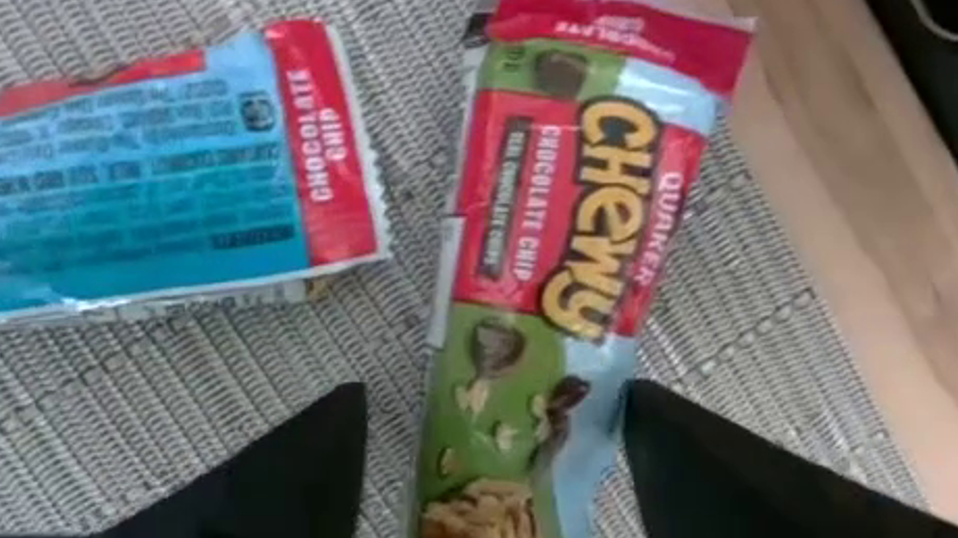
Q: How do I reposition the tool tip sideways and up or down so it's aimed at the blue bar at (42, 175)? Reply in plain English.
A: Shift it 68 mm to the left and 39 mm up.
